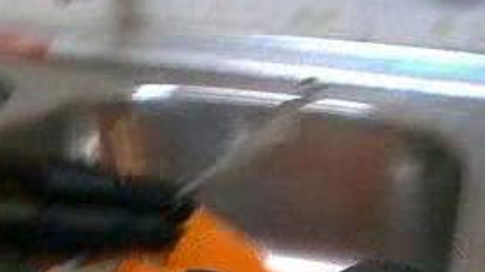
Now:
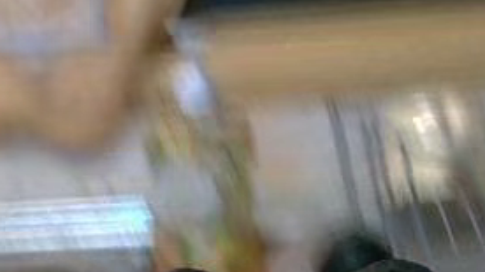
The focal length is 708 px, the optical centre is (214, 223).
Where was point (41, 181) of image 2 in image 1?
[400, 12]
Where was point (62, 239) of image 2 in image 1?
[425, 85]
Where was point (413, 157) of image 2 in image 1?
out of view
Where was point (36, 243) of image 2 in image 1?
[385, 83]
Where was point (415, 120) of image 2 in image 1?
out of view
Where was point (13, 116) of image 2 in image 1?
out of view
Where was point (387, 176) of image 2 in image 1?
out of view
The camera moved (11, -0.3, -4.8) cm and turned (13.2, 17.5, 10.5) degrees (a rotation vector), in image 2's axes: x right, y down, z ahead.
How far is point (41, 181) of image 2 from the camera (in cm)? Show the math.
Same point in image 1: (400, 12)
Lens distortion: small
Corrected for the turn = (400, 12) rotated by (-13.2, -17.5, -10.5) degrees = (153, 175)
Shift in x = 153 - 41 = 112 px
Pixels from centre = 153 - 214 = -61 px
Depth = (focal length * move right - pixels from centre * move ahead) / shift = (708 * 11 - (-61) * (-4.8)) / 112 = (7788 - 292.8) / 112 = 7495.2 / 112 = 66.9 cm
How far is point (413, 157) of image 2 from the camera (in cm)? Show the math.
Same point in image 1: out of view, so can't triangulate
Estimated depth ≈ 50.9 cm
